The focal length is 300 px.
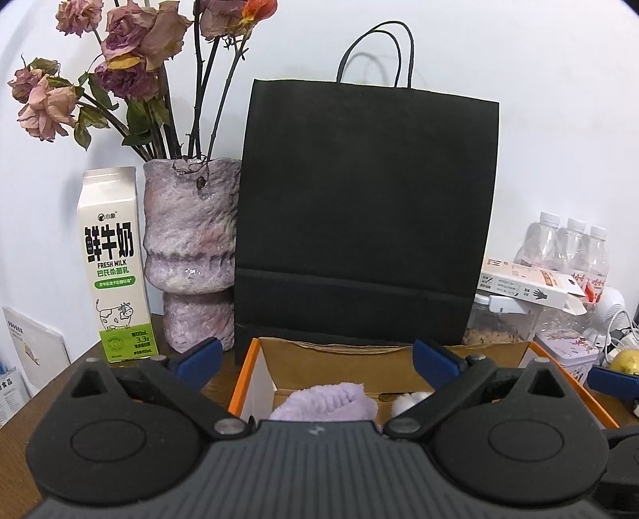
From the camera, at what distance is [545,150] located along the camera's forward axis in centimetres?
32.1

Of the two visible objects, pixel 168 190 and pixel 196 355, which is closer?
pixel 196 355

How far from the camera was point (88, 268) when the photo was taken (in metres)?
0.257

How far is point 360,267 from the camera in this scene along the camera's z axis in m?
0.289

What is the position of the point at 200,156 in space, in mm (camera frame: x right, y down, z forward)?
(-119, -110, 272)

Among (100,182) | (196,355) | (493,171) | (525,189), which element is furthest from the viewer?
(525,189)

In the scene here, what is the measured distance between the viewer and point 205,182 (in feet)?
0.881

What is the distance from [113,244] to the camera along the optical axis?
10.56 inches

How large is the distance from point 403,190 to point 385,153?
38 millimetres

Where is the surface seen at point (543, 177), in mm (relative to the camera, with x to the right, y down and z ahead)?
(334, -130, 333)

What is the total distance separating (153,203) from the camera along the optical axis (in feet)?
0.907

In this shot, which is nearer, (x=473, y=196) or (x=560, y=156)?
(x=473, y=196)

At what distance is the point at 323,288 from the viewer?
0.298m

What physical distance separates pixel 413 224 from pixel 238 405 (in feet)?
0.710

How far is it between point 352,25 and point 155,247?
1.249 ft

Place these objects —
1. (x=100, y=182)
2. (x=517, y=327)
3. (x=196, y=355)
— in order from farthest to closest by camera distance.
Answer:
(x=517, y=327) → (x=100, y=182) → (x=196, y=355)

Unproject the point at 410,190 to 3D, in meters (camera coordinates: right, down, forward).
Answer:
(0.086, -0.069, 0.262)

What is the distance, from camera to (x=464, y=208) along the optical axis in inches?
10.04

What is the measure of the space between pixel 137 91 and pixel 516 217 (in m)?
0.484

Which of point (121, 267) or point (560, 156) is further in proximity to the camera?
point (560, 156)

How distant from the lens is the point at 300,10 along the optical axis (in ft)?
1.000

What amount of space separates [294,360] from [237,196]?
0.588 ft

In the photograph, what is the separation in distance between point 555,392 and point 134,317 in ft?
1.230
